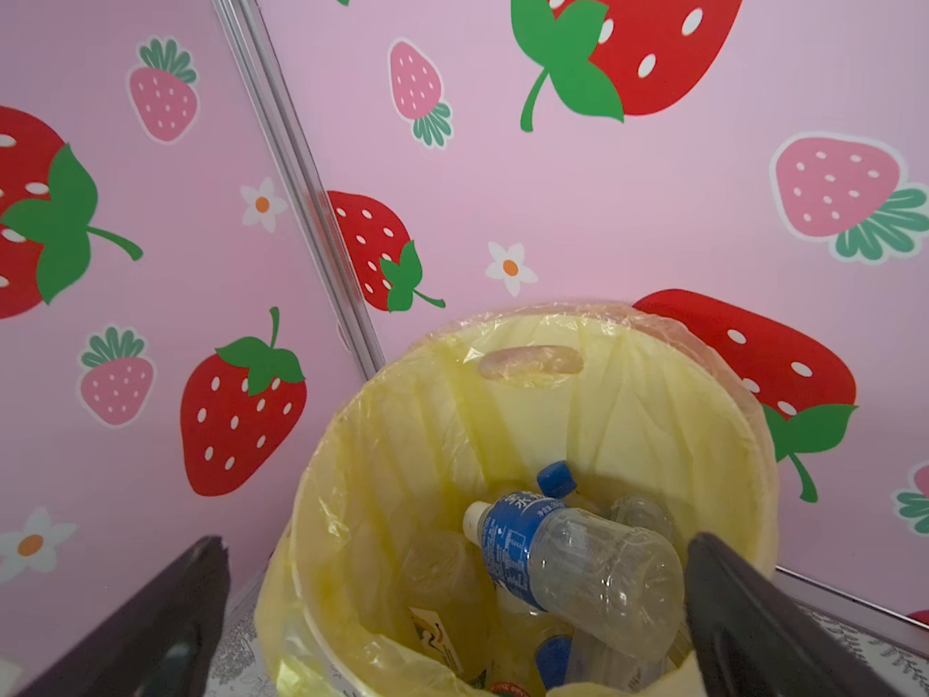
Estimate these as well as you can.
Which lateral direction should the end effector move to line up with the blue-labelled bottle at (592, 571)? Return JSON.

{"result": "right"}

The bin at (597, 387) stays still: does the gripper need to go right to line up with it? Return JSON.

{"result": true}

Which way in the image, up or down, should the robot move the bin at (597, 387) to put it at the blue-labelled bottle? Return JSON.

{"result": "down"}

